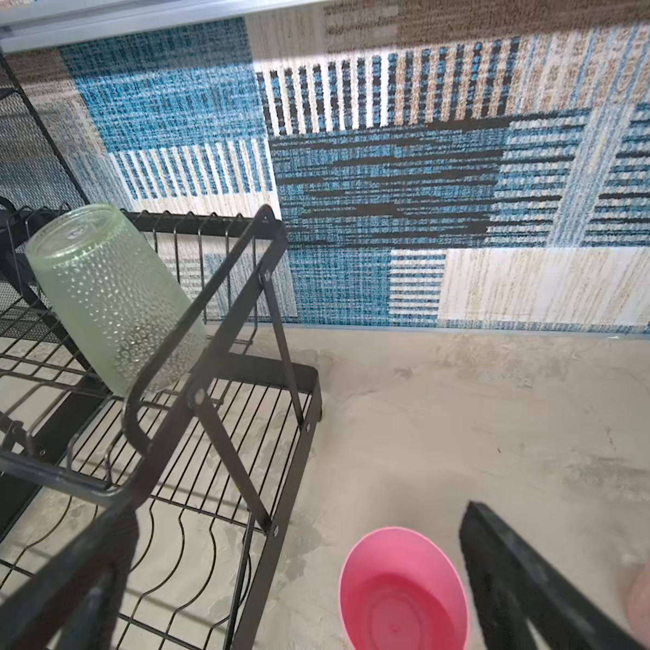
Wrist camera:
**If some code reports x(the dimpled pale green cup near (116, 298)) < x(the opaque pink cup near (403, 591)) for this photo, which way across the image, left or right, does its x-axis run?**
Right.

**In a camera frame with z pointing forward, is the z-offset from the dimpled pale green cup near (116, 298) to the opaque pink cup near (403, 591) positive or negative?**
Positive.

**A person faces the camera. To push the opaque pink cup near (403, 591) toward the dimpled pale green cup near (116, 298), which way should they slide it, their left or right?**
Right.

